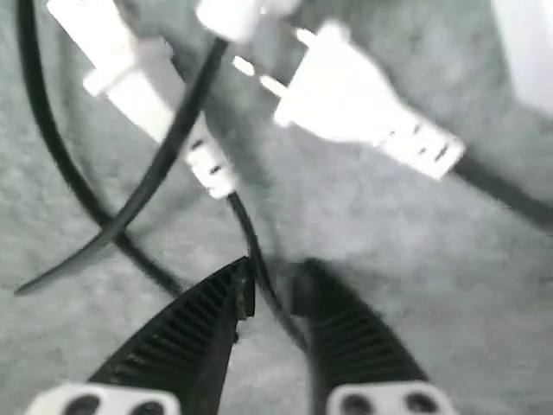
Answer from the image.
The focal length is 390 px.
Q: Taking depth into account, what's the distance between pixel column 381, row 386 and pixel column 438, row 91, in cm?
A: 6.1 centimeters
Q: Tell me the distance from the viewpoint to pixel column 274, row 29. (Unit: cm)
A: 8.2 centimeters
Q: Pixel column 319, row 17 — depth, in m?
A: 0.080 meters
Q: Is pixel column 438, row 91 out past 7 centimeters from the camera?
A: Yep
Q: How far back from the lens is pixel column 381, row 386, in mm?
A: 74 millimeters
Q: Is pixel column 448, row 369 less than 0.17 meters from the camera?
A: Yep
